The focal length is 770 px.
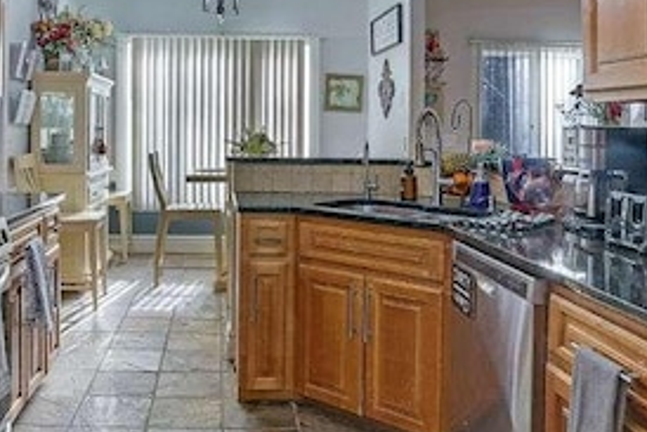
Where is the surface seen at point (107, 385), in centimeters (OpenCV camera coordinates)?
(-103, 80, 358)

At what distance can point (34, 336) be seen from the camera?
10.5 feet

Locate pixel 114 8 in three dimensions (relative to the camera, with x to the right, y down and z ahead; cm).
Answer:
(-198, -196, 696)

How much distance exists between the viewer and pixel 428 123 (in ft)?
12.7

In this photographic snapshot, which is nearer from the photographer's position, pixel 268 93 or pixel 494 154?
pixel 494 154

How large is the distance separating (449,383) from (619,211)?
0.87 meters

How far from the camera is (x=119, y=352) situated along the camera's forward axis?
161 inches

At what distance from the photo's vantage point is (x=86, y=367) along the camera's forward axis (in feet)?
12.5

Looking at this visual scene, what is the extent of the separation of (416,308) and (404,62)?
10.7 ft

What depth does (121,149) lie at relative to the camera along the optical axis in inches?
280

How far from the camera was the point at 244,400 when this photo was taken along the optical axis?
342 centimetres

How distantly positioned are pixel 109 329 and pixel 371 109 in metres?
3.43

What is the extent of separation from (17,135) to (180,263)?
6.85ft

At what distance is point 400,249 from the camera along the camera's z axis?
9.79 ft

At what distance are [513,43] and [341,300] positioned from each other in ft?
14.7

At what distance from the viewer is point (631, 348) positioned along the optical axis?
1.68m

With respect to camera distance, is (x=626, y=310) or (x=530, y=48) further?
(x=530, y=48)

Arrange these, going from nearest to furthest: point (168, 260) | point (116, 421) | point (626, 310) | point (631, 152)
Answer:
point (626, 310)
point (631, 152)
point (116, 421)
point (168, 260)

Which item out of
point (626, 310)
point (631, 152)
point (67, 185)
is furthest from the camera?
point (67, 185)

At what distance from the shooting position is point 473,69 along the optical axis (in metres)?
6.98

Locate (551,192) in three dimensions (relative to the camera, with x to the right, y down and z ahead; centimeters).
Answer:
(86, -10, 310)

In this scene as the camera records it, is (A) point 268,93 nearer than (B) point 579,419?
No

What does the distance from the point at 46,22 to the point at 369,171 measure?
2949 mm
